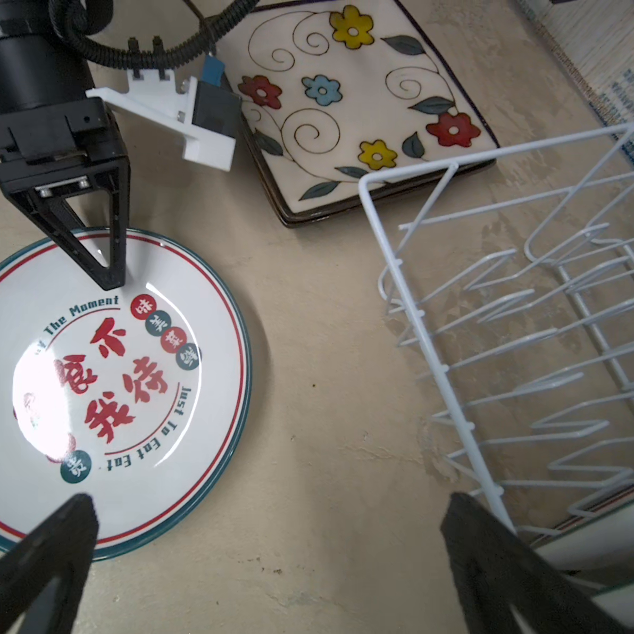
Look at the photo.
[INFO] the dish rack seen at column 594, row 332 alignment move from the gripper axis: 11.3 inches right and 2.7 inches down.
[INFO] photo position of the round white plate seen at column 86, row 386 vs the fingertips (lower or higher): Higher.
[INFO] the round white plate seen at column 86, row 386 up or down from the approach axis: Down.
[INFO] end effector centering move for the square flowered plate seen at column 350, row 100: 2.8 inches right and 4.2 inches up.
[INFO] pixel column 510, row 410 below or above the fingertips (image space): Above.
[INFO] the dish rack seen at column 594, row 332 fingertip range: 14.5 inches.
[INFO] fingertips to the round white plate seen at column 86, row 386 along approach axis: 5.5 inches.
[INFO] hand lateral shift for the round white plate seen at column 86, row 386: 5.1 inches left.
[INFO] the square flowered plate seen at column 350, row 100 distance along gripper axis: 12.5 inches.
